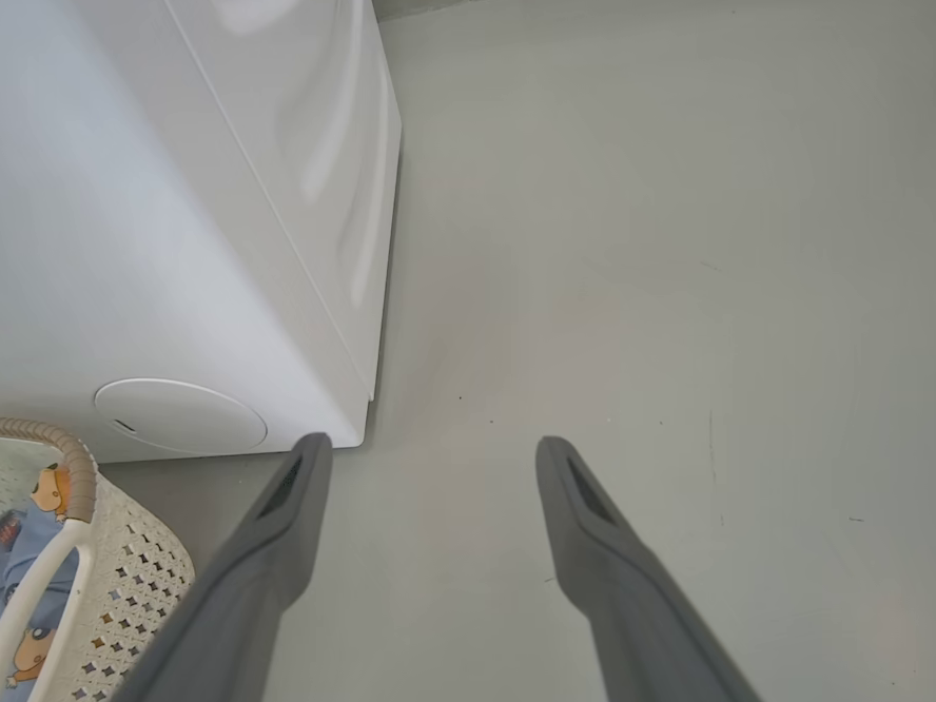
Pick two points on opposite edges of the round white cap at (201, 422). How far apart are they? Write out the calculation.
Physical span ≈ 10.7 cm
Edges: (95, 396), (265, 438)
Span in the image = √((265 − 95)² + (438 − 396)²) = 175 px
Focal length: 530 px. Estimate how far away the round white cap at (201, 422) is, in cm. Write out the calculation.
Distance from the camera = focal length × physical span ÷ span in the image = 530 × 10.7 ÷ 175 = 32.4 cm
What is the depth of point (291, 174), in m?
0.283
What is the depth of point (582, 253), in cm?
45.3
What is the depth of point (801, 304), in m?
0.375
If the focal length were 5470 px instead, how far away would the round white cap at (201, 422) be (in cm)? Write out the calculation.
Distance from the camera = focal length × physical span ÷ span in the image = 5470 × 10.7 ÷ 175 = 334.5 cm
